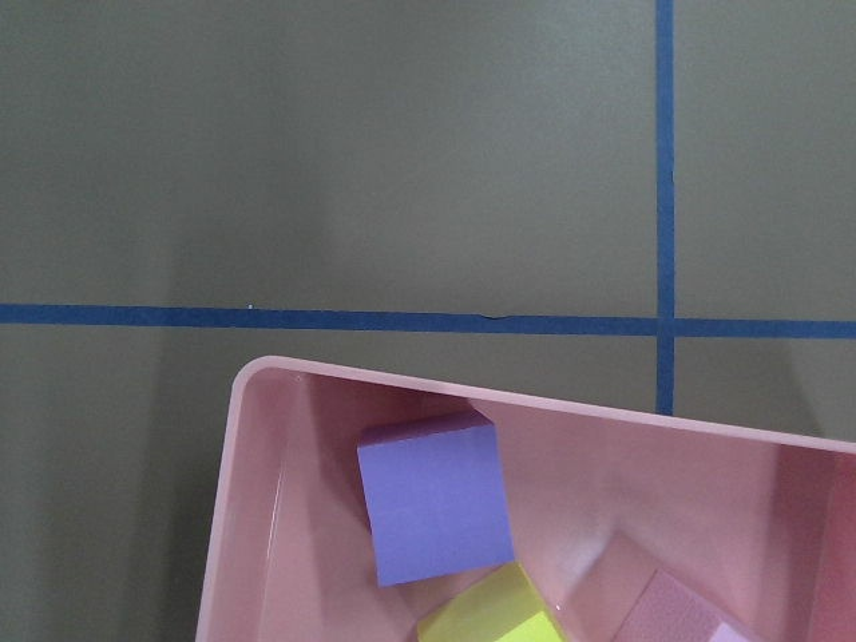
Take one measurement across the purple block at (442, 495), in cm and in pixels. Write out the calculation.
Physical span ≈ 6.0 cm
Edge pixels: (368, 508), (502, 486)
Span in the image = √((502 − 368)² + (508 − 486)²) = 136 px
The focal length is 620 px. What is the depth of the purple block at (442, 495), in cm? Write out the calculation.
Distance from the camera = focal length × physical span / span in the image = 620 × 6.0 / 136 = 27.4 cm
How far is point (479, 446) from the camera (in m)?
0.28
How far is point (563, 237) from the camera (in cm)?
33.9
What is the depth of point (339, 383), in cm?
32.6
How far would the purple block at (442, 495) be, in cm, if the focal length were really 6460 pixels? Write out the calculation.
Distance from the camera = focal length × physical span / span in the image = 6460 × 6.0 / 136 = 285.0 cm
